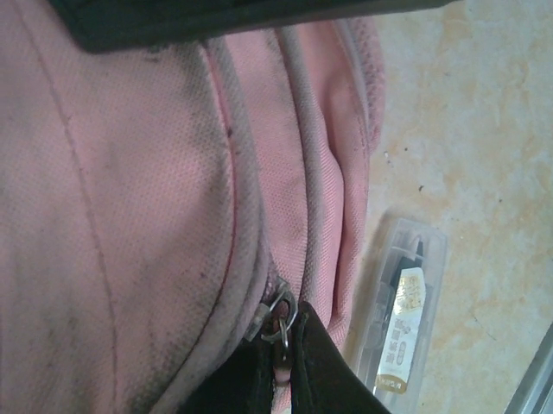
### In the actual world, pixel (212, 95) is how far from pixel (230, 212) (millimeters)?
44mm

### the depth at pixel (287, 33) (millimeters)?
145mm

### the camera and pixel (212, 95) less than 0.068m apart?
no

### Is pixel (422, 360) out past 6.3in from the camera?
yes

